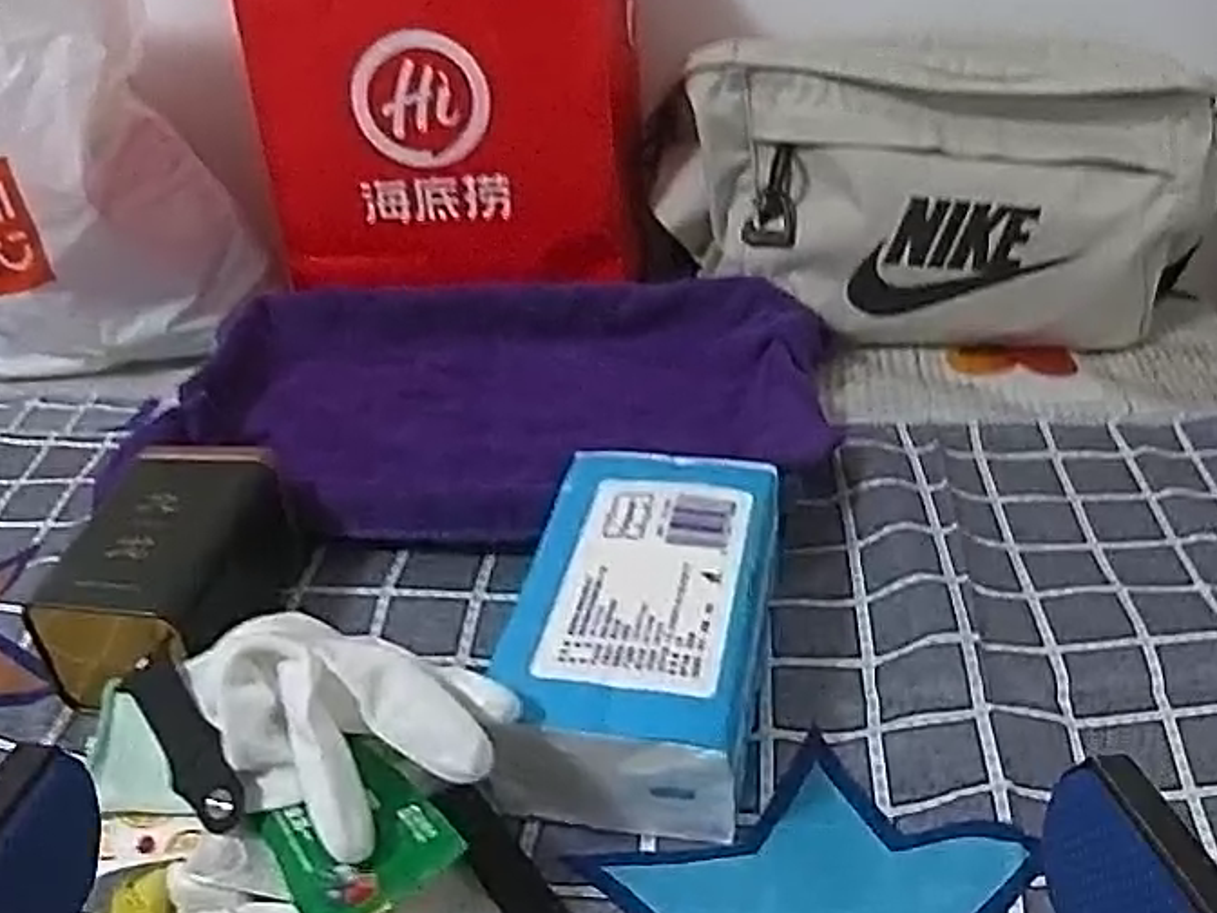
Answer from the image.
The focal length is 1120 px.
### If this photo were rotated 180 degrees, which side would the green packet at pixel (334, 893) be on, right or left?
Right.

### Counting objects from the left edge of the photo, would the green packet at pixel (334, 893) be counted before the blue tissue pack at pixel (636, 640)?
Yes.

### Suppose the gripper picks items starting from the bottom of the frame and working up. Which of the green packet at pixel (334, 893) or the white glove at pixel (283, 689) does it pick first?
The green packet.

### If this photo were flipped left-to-right, would the white glove at pixel (283, 689) be to the right or left of the blue tissue pack at pixel (636, 640)?
Right.

### Ranking the objects by how close they appear to the image's bottom edge, closest first, does the white glove at pixel (283, 689) rank above the green packet at pixel (334, 893)?
No.

### On a centred gripper, which side is a bumper pad against the white glove at pixel (283, 689) least needed, left or right?
Right.

